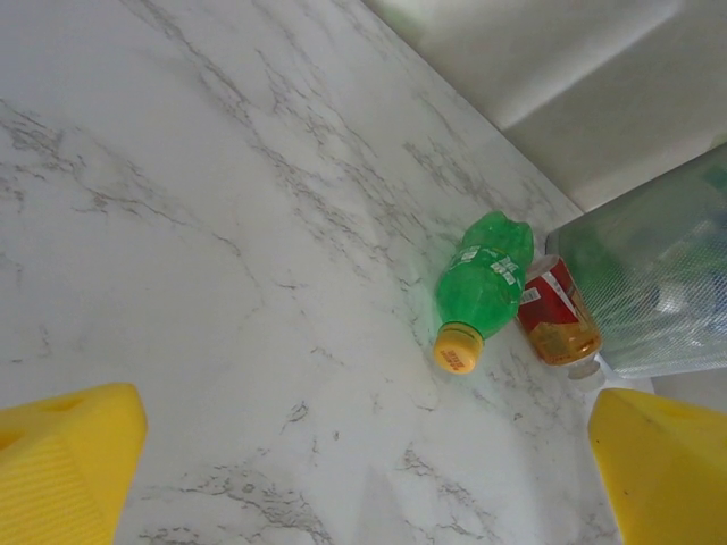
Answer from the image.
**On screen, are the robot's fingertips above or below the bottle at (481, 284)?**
below

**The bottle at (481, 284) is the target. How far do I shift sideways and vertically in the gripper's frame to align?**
right: 3.2 inches / down: 3.6 inches

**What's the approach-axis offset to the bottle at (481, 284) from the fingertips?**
8.1 inches

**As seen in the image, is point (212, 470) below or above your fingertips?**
below

